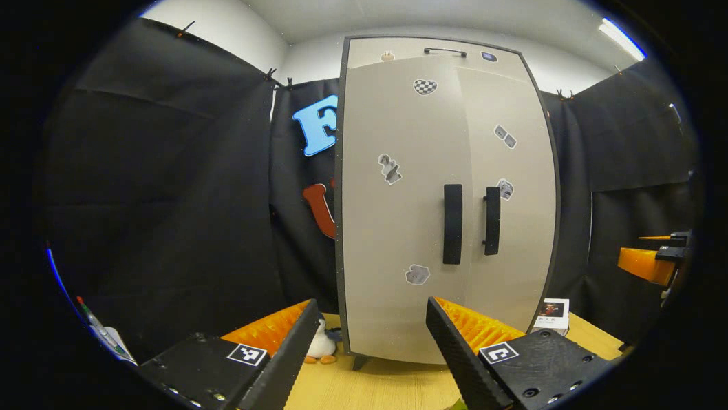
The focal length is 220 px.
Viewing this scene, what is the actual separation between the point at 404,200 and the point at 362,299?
0.268 metres

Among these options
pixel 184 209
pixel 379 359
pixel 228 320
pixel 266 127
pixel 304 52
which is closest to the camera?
pixel 379 359

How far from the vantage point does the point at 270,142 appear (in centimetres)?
116.3

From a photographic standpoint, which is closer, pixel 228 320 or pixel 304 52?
pixel 228 320

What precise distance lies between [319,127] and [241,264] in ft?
3.081

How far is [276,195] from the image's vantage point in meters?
1.185

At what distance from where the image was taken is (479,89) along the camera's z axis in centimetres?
37.1

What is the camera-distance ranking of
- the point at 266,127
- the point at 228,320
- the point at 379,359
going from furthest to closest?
the point at 266,127 → the point at 228,320 → the point at 379,359

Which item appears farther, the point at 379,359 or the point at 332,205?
the point at 332,205

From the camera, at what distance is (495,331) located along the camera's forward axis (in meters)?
0.086

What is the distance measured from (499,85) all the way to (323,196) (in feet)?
3.299

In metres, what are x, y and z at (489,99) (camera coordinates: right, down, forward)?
(0.272, -0.263, 0.371)

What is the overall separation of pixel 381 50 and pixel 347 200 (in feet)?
1.523

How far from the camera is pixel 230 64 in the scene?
0.690 m

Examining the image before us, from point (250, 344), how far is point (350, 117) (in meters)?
0.491

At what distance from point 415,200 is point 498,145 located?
0.220 meters

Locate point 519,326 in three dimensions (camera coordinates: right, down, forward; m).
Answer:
(0.385, 0.346, 0.363)

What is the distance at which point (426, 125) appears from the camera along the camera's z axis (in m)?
0.386

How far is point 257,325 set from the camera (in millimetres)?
102

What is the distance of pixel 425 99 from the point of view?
15.11 inches

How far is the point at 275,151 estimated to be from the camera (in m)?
1.172

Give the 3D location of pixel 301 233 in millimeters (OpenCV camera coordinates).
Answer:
(-364, 189, 1222)

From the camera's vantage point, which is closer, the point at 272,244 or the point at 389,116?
the point at 389,116
